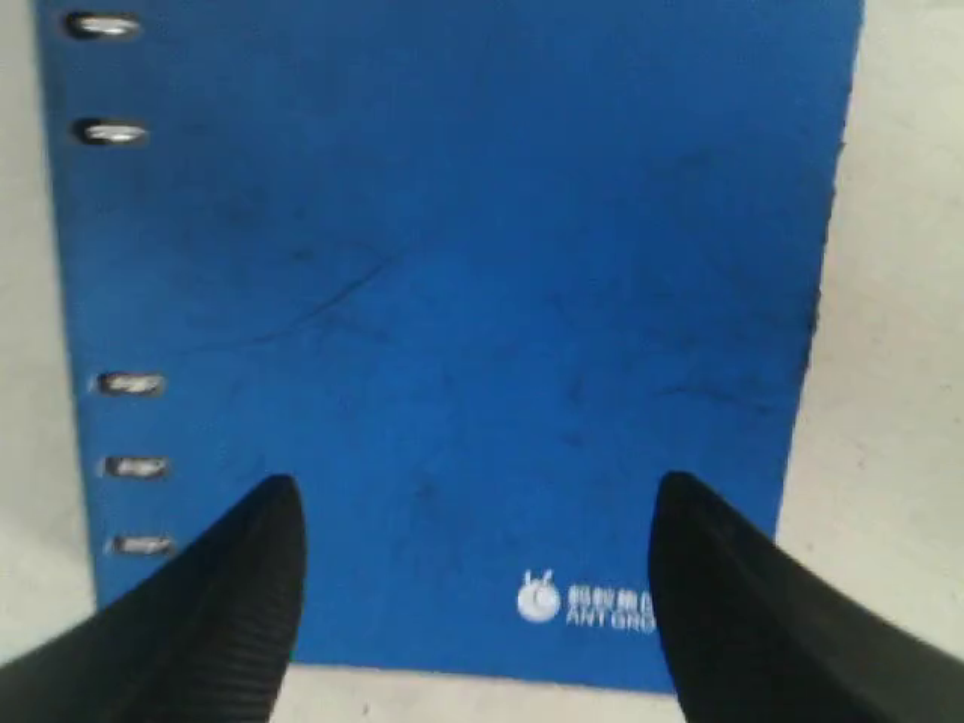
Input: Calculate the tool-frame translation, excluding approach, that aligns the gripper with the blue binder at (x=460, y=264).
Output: Shift 0.3 cm left and 2.8 cm up.
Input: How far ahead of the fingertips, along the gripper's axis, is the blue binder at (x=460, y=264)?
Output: Looks like 5.9 cm.
